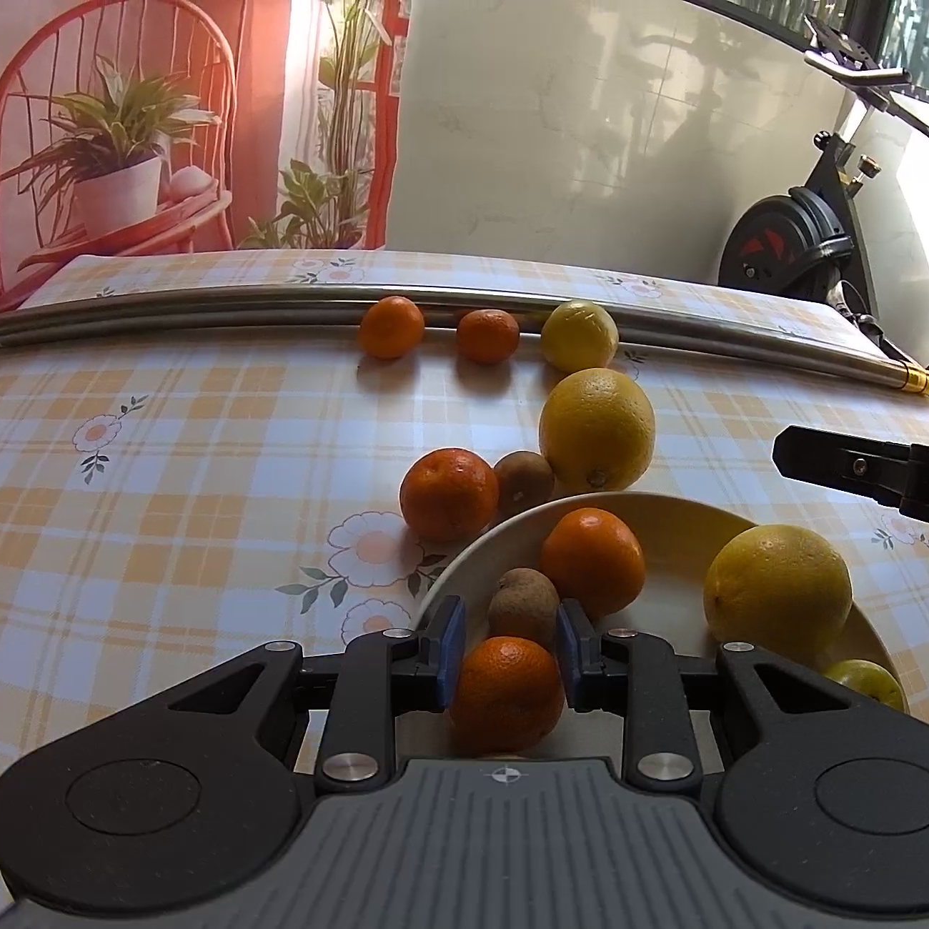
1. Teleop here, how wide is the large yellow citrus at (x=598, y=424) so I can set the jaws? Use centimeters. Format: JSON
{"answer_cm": 5.1}
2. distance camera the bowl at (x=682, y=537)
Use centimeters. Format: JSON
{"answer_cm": 21.8}
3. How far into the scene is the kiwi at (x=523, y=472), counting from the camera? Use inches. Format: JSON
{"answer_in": 8.8}
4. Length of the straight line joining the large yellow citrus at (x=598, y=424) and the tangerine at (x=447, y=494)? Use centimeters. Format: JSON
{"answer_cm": 7.0}
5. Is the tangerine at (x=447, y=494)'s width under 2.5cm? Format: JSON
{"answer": false}
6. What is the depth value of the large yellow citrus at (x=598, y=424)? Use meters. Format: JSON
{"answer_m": 0.220}
